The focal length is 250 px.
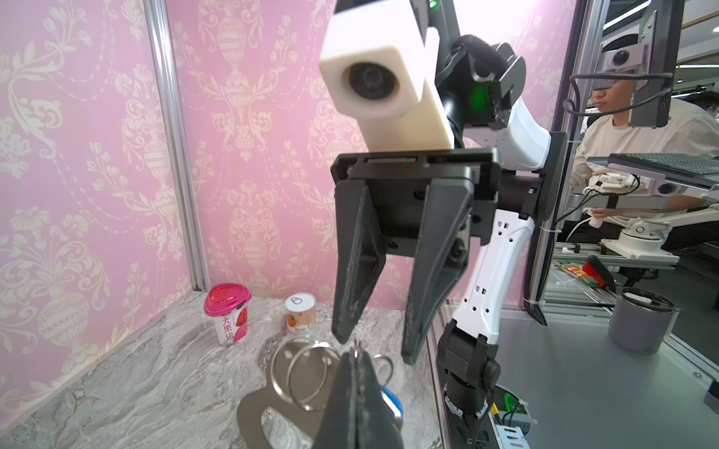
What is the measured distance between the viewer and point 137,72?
624 millimetres

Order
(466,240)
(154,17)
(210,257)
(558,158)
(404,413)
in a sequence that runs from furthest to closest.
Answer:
1. (210,257)
2. (154,17)
3. (404,413)
4. (558,158)
5. (466,240)

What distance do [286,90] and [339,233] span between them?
0.641 metres

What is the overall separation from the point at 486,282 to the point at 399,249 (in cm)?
28.6

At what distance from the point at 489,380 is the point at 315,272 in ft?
1.761

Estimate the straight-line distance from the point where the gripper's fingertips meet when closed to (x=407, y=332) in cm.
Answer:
2.6

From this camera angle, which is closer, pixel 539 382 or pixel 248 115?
pixel 539 382

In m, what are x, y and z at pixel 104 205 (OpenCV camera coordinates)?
(-0.568, -0.031, 0.567)

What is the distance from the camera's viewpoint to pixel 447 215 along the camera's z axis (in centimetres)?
12.1

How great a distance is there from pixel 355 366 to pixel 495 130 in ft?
0.774

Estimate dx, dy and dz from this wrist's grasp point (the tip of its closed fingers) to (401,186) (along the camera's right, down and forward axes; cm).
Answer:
(2.7, -6.9, 5.1)

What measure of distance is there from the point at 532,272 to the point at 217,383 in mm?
769

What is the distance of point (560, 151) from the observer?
371mm

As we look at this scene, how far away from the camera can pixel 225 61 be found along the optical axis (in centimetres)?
66.7

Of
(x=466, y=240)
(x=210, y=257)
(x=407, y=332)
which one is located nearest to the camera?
(x=407, y=332)

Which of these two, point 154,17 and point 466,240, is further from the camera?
point 154,17

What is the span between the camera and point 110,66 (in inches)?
22.20

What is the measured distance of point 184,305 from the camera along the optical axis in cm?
72.4

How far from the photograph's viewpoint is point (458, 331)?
408mm

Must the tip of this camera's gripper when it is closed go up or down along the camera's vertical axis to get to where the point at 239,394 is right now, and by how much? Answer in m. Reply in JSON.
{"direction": "down", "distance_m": 0.254}

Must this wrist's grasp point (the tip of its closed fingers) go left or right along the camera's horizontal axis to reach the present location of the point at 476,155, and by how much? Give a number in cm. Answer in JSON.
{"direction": "right", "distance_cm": 6.7}

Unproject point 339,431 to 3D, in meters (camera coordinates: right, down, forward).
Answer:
(-0.004, 0.047, 0.061)

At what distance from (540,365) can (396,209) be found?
1.950 feet

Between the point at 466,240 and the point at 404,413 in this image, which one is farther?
the point at 404,413

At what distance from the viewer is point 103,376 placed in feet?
1.666

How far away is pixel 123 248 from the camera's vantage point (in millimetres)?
613

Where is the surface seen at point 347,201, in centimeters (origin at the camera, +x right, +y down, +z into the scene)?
(-0.5, -1.0, 14.6)
